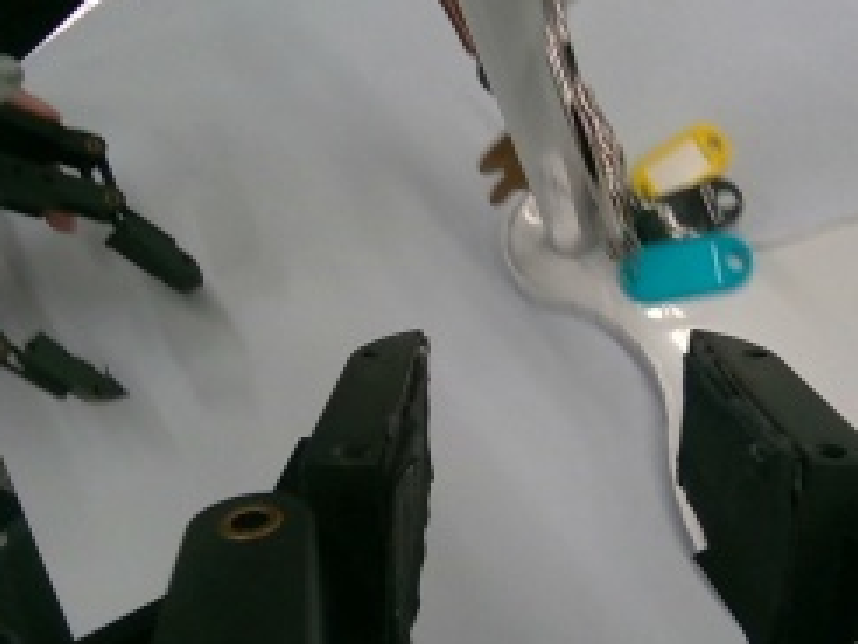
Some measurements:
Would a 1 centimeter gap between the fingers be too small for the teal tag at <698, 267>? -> Yes.
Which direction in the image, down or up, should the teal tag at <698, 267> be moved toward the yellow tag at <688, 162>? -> up
